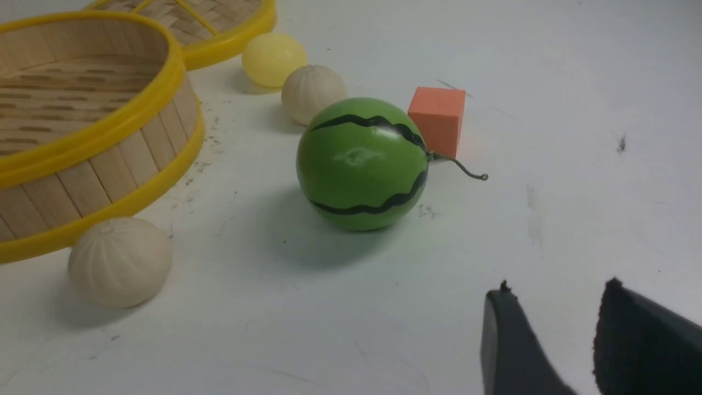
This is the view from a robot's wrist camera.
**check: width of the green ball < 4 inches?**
yes

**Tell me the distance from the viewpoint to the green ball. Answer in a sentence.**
Relative to the camera, the green ball sits at a depth of 9.8 inches.

